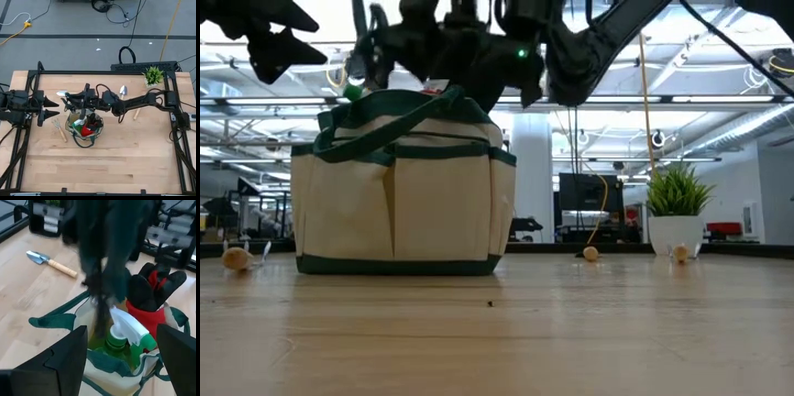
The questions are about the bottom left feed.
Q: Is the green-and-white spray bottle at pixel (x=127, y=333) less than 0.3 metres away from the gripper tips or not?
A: yes
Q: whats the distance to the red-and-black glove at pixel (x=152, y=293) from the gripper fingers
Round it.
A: 17 centimetres
